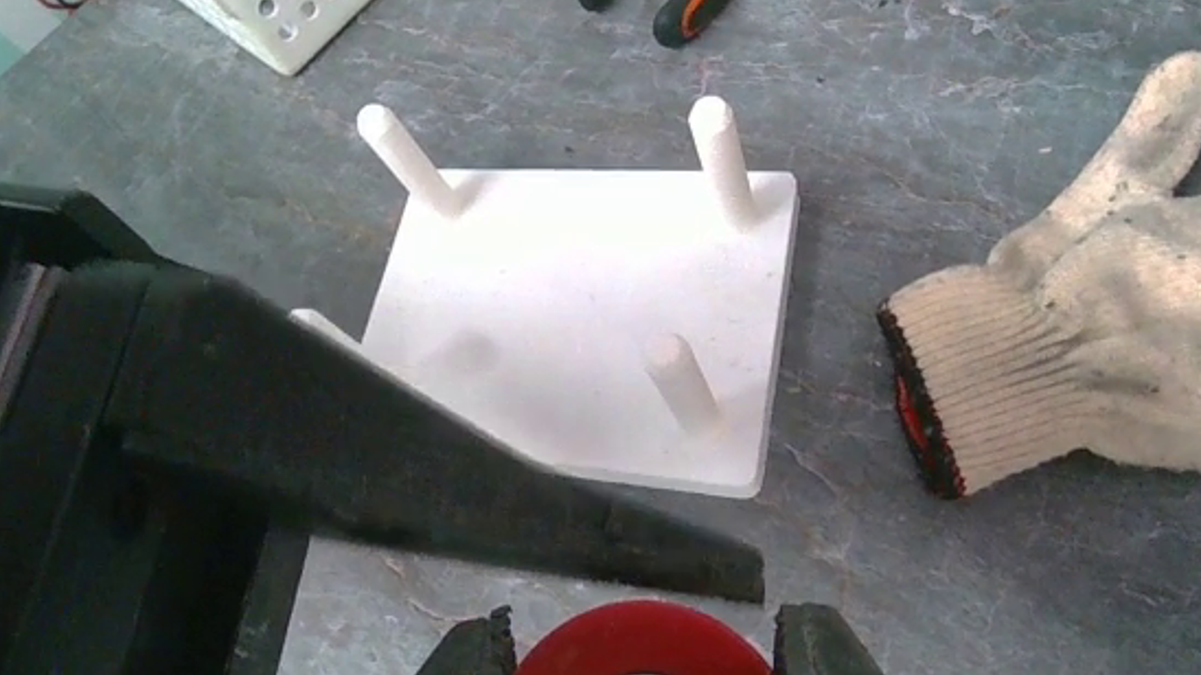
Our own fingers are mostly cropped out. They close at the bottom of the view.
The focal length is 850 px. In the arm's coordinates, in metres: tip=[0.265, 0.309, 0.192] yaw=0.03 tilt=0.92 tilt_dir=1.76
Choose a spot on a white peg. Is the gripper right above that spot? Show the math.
White peg: pixel (715, 126)
Where the gripper would land: (626, 658)
Error right in the image ~ 0.003 m
Error up in the image ~ 0.164 m
Image right, in the arm's axes = (cos(yaw), sin(yaw)) = (cos(0.03), sin(0.03)) = (1.000, 0.030)
Image up, in the arm's axes = (-sin(yaw), cos(yaw)) = (-0.030, 1.000)
Move = error right * image right + error up * image up = 0.003 * (1.000, 0.030) + 0.164 * (-0.030, 1.000) = (-0.002, 0.164) m
Goal = tip + move = (0.265, 0.309) + (-0.002, 0.164) = (0.263, 0.473) m
Distance to move = sqrt((-0.002)**2 + 0.164**2) = 0.164 m
Lined up (within 0.02 m)? 0.164 >= 0.02, so no
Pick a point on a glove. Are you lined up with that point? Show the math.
Glove: pixel (1142, 325)
Where the gripper would land: (626, 658)
Error right in the image ~ 0.118 m
Error up in the image ~ 0.104 m
Image right, in the arm's axes = (cos(yaw), sin(yaw)) = (cos(0.03), sin(0.03)) = (1.000, 0.030)
Image up, in the arm's axes = (-sin(yaw), cos(yaw)) = (-0.030, 1.000)
Move = error right * image right + error up * image up = 0.118 * (1.000, 0.030) + 0.104 * (-0.030, 1.000) = (0.115, 0.108) m
Goal = tip + move = (0.265, 0.309) + (0.115, 0.108) = (0.380, 0.417) m
Distance to move = sqrt(0.115**2 + 0.108**2) = 0.158 m
Lined up (within 0.02 m)? 0.158 >= 0.02, so no
